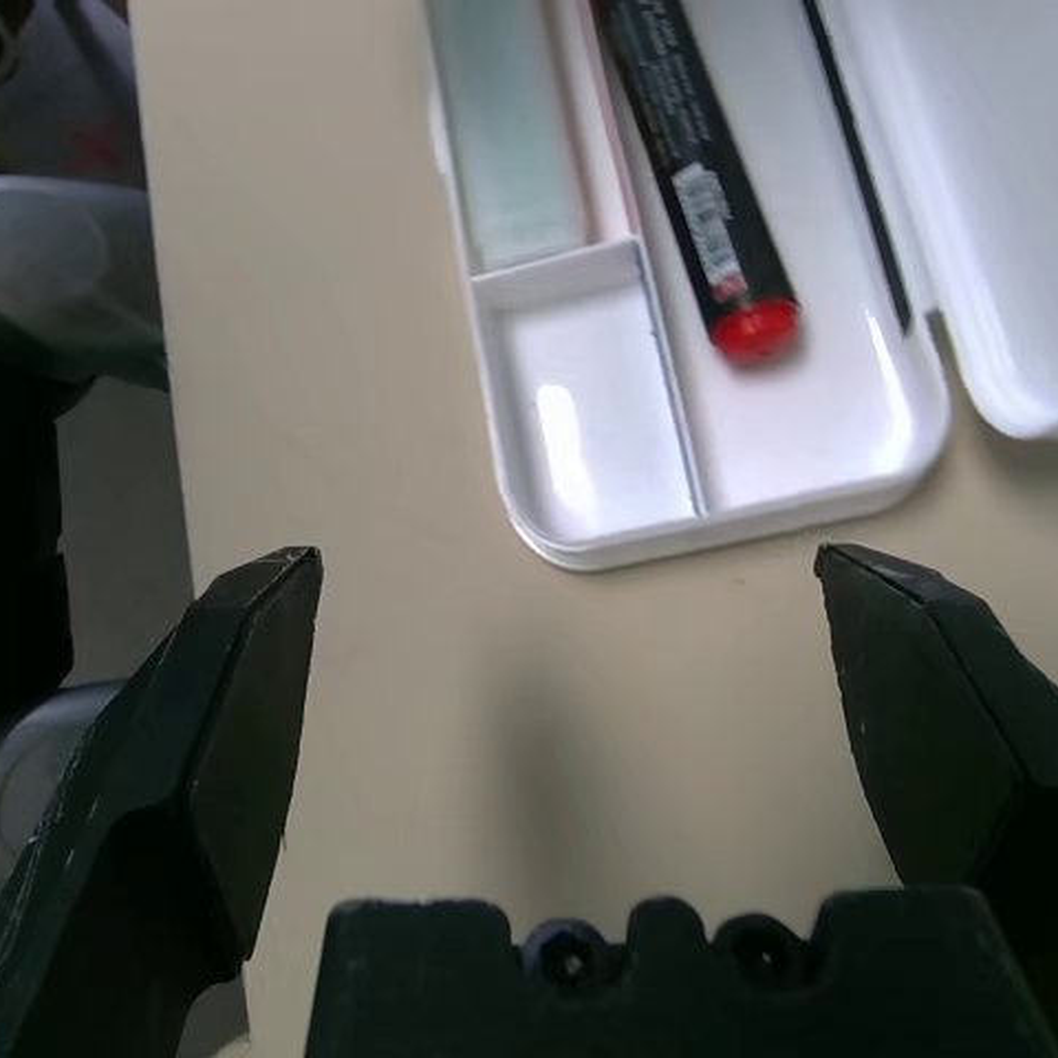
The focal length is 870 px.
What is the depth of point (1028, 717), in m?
0.082
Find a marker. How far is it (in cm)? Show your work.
Position in the image: (739, 276)
Edge pixels: (660, 188), (739, 160)
Size in pixels = sqrt((739 - 660)^2 + (188 - 160)^2) = 84 px
True size ≈ 1.7 cm
Depth = focal length * true size / size in pixels = 870 * 1.7 / 84 = 17.6 cm
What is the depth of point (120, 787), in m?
0.075
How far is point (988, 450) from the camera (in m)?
0.167
